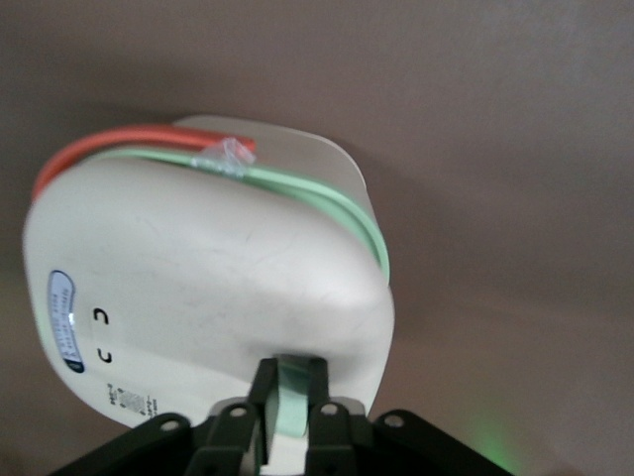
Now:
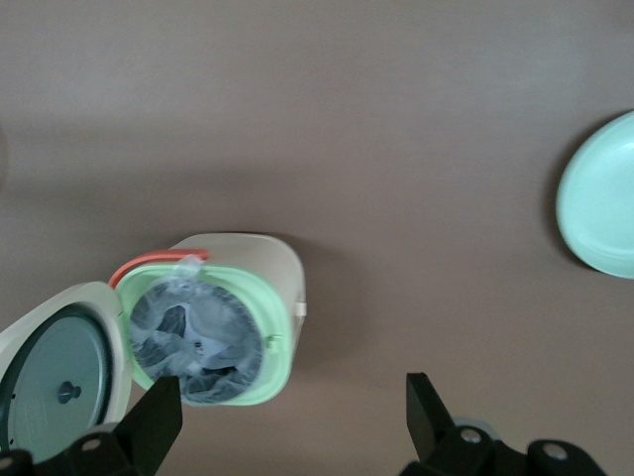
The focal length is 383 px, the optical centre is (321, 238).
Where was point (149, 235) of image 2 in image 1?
[112, 104]
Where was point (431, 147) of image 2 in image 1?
[616, 41]
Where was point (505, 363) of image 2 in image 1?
[579, 356]
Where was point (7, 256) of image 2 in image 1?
out of view
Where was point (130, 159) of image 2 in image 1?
out of view
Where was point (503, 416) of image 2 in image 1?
[549, 412]
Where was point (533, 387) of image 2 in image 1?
[598, 385]
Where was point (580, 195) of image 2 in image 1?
out of view
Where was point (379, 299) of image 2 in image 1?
[454, 260]
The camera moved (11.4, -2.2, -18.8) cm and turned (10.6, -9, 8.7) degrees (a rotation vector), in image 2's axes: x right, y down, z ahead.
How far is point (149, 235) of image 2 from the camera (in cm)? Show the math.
In image 1: (112, 104)
Lens distortion: small
Corrected for the turn = (112, 104) rotated by (-10.6, 9, -8.7) degrees = (180, 211)
Disparity in x = 180 - 149 = 31 px
Pixels from centre = 180 - 321 = -141 px
Depth = (focal length × move right - pixels from centre × move ahead) / disparity = (383 × 11.4 - (-141) × (-18.8)) / 31 = (4366.2 - 2650.8) / 31 = 1715.4 / 31 = 55.3 cm
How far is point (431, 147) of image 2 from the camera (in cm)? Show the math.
In image 1: (616, 41)
Lens distortion: small
Corrected for the turn = (616, 41) rotated by (-10.6, 9, -8.7) degrees = (660, 57)
Disparity in x = 660 - 431 = 229 px
Pixels from centre = 660 - 321 = 339 px
Depth = (focal length × move right - pixels from centre × move ahead) / disparity = (383 × 11.4 - 339 × (-18.8)) / 229 = (4366.2 - (-6373.2)) / 229 = 10739.4 / 229 = 46.9 cm
